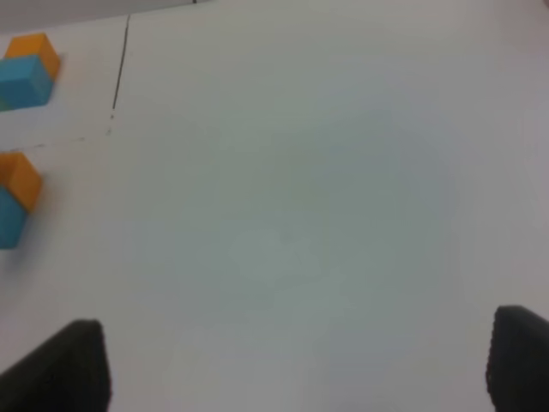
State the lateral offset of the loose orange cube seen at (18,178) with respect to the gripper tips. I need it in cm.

Left by 21.0 centimetres

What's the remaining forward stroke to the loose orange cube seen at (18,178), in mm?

303 millimetres

